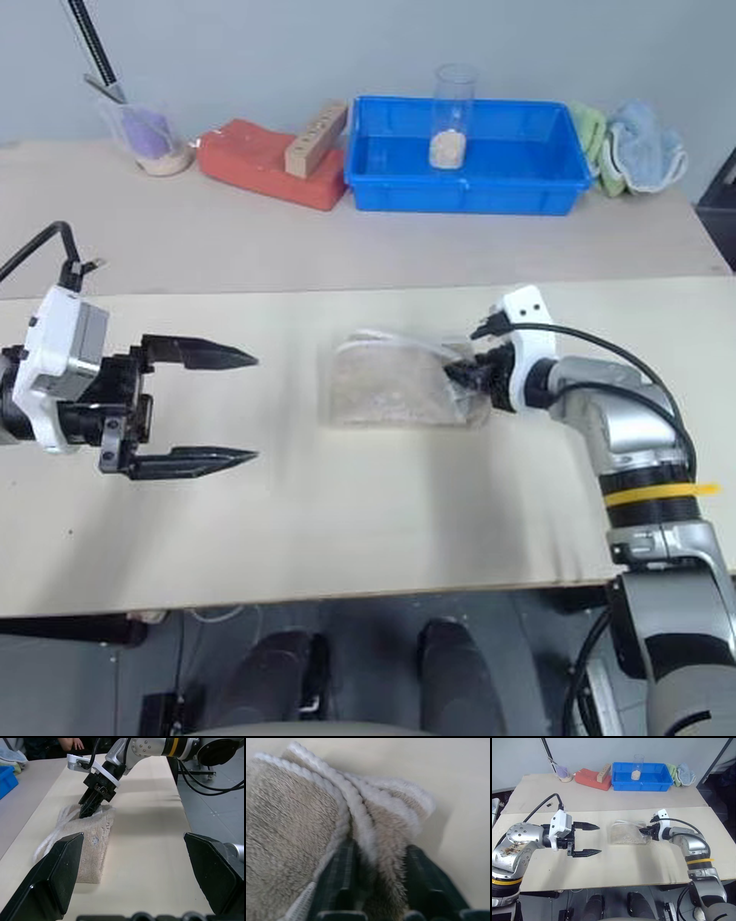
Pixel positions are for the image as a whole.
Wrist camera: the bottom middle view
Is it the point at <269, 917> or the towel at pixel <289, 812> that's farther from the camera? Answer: The towel at pixel <289, 812>
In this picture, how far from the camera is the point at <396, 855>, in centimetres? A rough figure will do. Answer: 8 centimetres
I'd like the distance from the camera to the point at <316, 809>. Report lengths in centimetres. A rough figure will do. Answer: 10 centimetres
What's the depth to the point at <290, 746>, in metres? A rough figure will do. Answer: 0.12 metres
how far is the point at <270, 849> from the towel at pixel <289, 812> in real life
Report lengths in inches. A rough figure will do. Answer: 1 inch
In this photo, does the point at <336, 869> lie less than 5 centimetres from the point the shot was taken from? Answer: No
